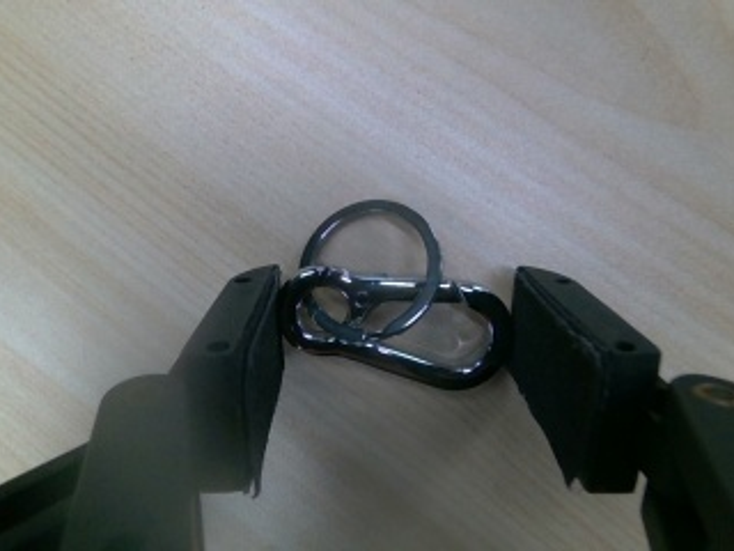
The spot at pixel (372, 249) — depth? Around 10.7cm.
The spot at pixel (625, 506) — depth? Around 11.3cm.
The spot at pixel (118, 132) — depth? Around 10.9cm.
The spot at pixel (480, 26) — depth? Around 10.7cm.
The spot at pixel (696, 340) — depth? Around 11.1cm.
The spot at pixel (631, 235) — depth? Around 10.9cm.
